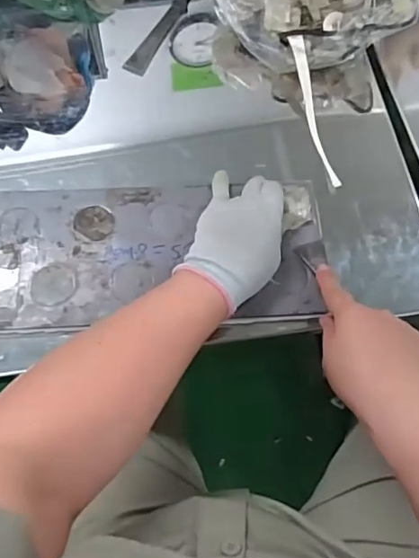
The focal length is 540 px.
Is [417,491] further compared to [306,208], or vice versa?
[306,208]

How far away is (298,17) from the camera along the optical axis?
601 millimetres

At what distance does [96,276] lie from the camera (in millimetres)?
532

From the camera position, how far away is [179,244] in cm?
54.7

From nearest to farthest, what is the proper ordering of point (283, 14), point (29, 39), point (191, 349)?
1. point (191, 349)
2. point (283, 14)
3. point (29, 39)

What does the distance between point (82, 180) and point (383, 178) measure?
367 millimetres

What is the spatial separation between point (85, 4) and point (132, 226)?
608mm

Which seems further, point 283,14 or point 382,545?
point 283,14

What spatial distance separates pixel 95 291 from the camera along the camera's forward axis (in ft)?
1.729

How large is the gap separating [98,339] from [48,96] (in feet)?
2.775

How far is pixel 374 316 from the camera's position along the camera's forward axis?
0.430 metres

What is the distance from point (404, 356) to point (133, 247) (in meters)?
0.277

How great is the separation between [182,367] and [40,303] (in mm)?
170

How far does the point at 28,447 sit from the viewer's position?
0.337 metres

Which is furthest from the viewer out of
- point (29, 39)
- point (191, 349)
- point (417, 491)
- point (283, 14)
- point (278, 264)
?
point (29, 39)

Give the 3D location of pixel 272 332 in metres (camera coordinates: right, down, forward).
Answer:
(0.063, 0.052, 0.534)

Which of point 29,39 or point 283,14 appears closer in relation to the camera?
point 283,14

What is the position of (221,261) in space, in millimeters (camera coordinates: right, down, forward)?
(11, -17, 478)

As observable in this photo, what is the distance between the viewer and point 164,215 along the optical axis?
0.558 metres

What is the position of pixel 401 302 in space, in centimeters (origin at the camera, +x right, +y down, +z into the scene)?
(19.5, 2.3, 54.7)

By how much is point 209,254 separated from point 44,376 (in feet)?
0.611

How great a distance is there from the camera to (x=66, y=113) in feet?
2.007

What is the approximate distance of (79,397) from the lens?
370mm
